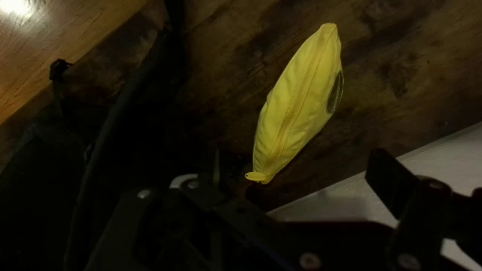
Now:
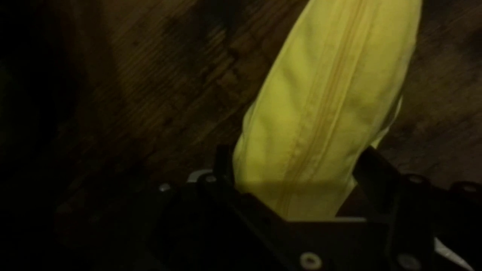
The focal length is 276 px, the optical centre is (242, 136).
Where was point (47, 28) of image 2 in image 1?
[185, 44]
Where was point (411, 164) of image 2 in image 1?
[351, 129]
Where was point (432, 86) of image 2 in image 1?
[362, 89]
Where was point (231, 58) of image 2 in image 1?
[263, 65]
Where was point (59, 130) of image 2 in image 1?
[179, 89]
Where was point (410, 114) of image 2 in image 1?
[350, 102]
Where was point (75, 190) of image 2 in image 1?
[178, 119]
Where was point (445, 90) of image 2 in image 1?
[369, 92]
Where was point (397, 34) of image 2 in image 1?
[328, 67]
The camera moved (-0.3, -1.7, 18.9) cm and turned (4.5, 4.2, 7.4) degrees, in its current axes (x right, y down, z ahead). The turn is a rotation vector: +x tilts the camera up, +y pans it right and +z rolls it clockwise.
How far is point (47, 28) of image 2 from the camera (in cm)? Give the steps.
Match in image 1: (185, 44)
Lens distortion: small
With the camera's turn undone = (185, 44) rotated by (-4.5, -4.2, -7.4) degrees = (155, 75)
Parallax in x = 155 − 47 = 108 px
Pixels from centre = 155 − 242 = -87 px
Depth = (focal length × move right − pixels from centre × move ahead) ÷ parallax = (276 × (-0.3) − (-87) × 18.9) ÷ 108 = (-82.8 − (-1644.3)) ÷ 108 = 1561.5 ÷ 108 = 14.5 cm
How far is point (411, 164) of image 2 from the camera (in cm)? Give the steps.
Match in image 1: (351, 129)
Lens distortion: small
With the camera's turn undone = (351, 129) rotated by (-4.5, -4.2, -7.4) degrees = (328, 138)
Parallax in x = 328 − 411 = -83 px
Pixels from centre = 328 − 242 = 86 px
Depth = (focal length × move right − pixels from centre × move ahead) ÷ parallax = (276 × (-0.3) − 86 × 18.9) ÷ (-83) = (-82.8 − 1625.4) ÷ (-83) = -1708.2 ÷ (-83) = 20.6 cm
